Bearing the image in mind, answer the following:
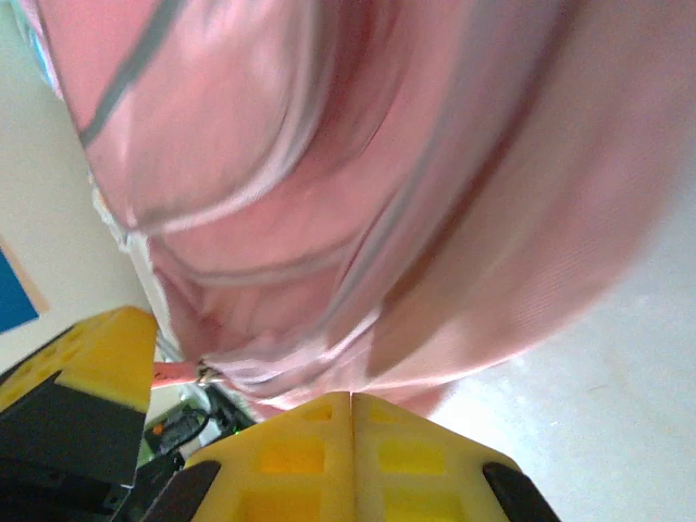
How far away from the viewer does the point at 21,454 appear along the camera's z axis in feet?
0.490

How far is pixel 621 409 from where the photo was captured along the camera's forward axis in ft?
0.425

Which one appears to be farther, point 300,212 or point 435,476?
point 300,212

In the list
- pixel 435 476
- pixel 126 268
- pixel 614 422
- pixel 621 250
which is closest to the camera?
pixel 435 476

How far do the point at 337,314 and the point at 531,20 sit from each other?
110 millimetres

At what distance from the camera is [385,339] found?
0.545ft

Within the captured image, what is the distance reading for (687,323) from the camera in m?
0.106

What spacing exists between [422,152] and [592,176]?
0.044m

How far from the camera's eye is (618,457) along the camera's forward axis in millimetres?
137

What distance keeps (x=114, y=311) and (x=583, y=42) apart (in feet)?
0.625

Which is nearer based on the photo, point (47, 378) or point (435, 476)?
point (435, 476)

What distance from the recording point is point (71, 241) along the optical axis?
1.930ft

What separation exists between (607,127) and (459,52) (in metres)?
0.040

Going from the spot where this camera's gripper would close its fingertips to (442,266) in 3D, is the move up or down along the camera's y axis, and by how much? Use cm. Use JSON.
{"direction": "up", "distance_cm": 3.2}

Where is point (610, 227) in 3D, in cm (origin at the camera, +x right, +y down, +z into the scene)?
(6.9, -0.8, 11.0)

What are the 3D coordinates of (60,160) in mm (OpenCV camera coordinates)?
(-377, -131, 560)

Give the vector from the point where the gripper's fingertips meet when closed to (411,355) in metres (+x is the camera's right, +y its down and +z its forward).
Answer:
(0.024, 0.002, 0.068)

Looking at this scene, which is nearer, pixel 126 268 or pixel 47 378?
pixel 47 378

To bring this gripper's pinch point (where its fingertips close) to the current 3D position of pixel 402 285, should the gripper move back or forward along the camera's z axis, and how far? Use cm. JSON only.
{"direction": "forward", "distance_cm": 5.8}

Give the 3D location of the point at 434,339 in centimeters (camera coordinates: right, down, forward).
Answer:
(3.3, 2.9, 15.6)

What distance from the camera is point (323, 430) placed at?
0.074m

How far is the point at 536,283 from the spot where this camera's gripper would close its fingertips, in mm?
71

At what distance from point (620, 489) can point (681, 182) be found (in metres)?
0.107

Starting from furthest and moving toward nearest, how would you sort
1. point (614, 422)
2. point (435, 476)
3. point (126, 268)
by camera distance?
1. point (126, 268)
2. point (614, 422)
3. point (435, 476)

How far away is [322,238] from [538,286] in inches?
3.00

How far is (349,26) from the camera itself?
119 mm

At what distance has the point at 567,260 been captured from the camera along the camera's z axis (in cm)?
12.0
